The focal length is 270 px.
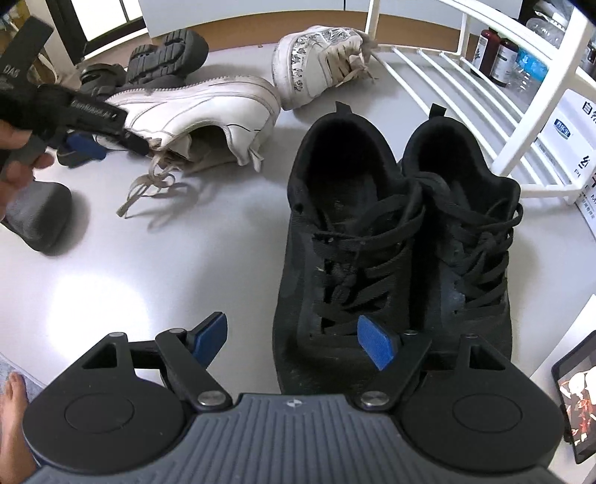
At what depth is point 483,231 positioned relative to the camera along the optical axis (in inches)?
5.68

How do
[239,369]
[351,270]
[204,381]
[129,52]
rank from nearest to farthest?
[204,381]
[351,270]
[239,369]
[129,52]

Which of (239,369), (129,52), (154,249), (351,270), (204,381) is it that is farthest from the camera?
(129,52)

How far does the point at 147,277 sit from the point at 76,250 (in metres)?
0.141

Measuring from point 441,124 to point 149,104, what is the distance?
30.9 cm

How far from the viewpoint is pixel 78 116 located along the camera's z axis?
12.6cm

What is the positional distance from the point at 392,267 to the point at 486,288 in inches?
3.09

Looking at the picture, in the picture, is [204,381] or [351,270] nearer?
[204,381]

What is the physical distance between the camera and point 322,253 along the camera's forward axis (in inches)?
6.15

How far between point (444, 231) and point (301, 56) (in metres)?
0.261

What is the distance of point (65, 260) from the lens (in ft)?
0.920

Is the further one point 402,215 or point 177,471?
point 402,215

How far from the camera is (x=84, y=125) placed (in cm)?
13.3

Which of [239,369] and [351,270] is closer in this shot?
[351,270]

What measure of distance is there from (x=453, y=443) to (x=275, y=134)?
1.203 feet

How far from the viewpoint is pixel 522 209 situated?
0.153 meters

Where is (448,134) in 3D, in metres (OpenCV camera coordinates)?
(0.143, -0.107, 0.205)

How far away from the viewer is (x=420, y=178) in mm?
172

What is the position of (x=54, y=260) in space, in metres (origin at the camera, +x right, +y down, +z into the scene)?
(-0.335, 0.012, 0.283)

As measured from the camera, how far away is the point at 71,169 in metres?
0.374

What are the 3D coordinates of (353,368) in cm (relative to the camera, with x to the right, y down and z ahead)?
(4.0, 7.4, 16.3)

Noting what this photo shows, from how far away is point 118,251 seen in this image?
10.94 inches

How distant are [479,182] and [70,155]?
0.574 m
